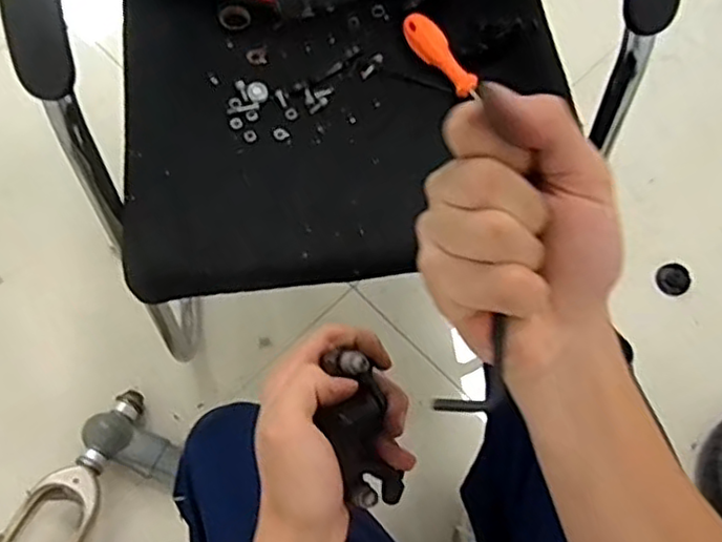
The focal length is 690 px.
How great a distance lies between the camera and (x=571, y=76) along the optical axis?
59.03 inches

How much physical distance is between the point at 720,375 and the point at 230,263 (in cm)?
84.4

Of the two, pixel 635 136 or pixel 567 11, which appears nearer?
pixel 635 136

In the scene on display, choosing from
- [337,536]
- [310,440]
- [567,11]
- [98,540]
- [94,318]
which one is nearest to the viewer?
[310,440]

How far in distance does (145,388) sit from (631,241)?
834 mm

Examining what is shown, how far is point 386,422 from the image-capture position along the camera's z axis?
373 millimetres

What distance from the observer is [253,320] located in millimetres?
1098

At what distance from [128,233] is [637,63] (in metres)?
0.507

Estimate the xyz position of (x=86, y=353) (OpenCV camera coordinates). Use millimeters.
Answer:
(-442, 134, 1095)

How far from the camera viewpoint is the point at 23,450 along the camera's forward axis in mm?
1025

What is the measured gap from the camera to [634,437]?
317 mm

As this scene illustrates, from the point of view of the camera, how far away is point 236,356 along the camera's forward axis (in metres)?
1.087

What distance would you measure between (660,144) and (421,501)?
733 millimetres

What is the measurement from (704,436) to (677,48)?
0.696m

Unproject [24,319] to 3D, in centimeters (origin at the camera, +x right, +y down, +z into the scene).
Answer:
(-54.9, 8.2, 111.2)

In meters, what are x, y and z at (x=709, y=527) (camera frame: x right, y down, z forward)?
(0.173, 0.128, 0.334)

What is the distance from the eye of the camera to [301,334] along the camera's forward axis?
109.5 cm

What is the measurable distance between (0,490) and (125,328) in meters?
0.306

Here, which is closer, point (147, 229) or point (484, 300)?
point (484, 300)

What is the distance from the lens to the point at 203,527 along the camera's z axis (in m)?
0.590

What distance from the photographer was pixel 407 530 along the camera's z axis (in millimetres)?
963

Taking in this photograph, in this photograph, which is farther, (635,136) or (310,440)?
(635,136)

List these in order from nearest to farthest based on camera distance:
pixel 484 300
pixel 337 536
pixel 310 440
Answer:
pixel 484 300
pixel 310 440
pixel 337 536
